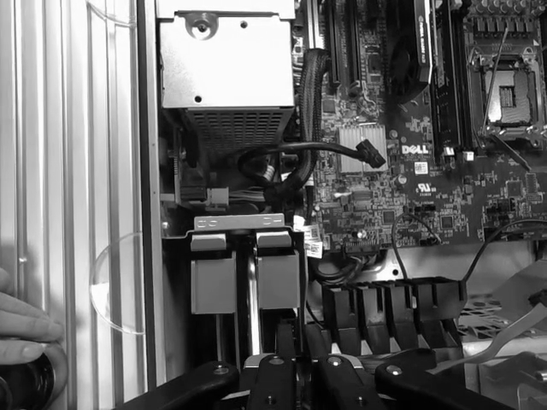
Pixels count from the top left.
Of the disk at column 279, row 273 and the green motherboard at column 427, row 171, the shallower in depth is the disk.
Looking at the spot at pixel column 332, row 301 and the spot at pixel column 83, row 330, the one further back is the spot at pixel column 83, row 330.
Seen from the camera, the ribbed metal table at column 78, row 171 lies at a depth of 317 mm.
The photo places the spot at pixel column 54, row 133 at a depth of 316 mm.
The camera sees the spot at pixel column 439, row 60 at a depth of 313 mm.
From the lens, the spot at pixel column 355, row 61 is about 317 mm away.
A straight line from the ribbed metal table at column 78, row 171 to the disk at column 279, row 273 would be 249 mm long.
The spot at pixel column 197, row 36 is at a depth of 161 mm.
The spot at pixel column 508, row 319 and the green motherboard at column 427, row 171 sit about 145 mm from each other.
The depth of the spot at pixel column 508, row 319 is 278 mm.
